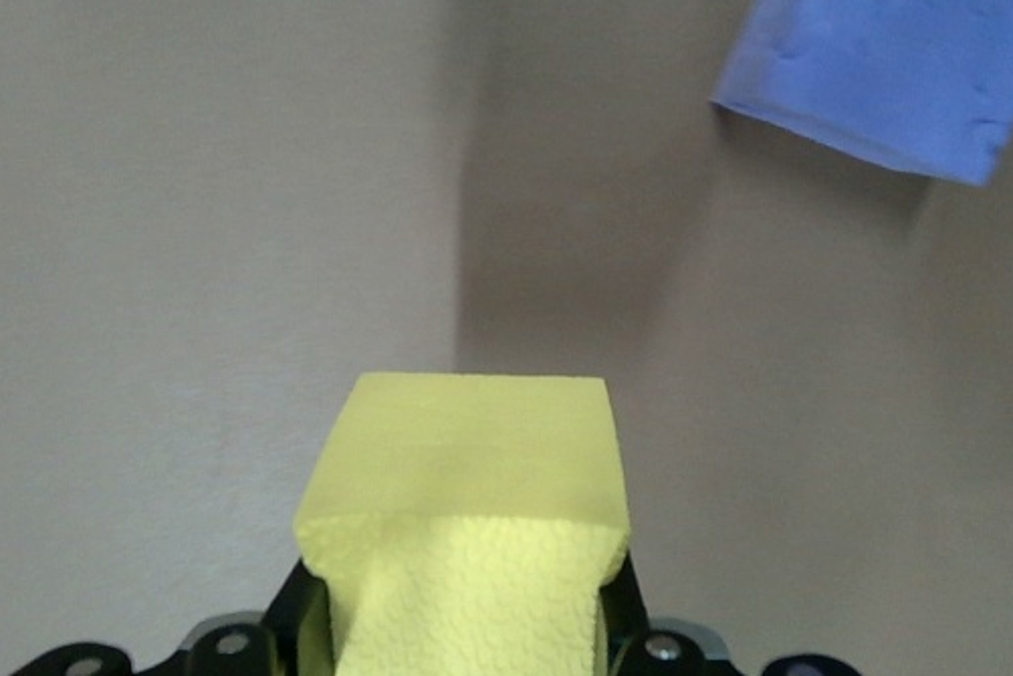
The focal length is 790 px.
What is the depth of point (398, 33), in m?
0.229
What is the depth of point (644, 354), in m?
0.262
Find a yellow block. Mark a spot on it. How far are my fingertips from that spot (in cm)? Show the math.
Where the fingertips would meet: at (467, 602), depth ≈ 16.4 cm
Yellow block: at (463, 525), depth ≈ 13.5 cm
Forward = object depth - fingertip depth = 13.5 - 16.4 = -2.9 cm
Right of the fingertips ≈ 0.1 cm
Down from the fingertips ≈ -2.4 cm
Straight-line distance = √(forward² + right² + down²) = √((-2.9)² + 0.1² + (-2.4)²) = 3.8 cm
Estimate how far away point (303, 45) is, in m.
0.229
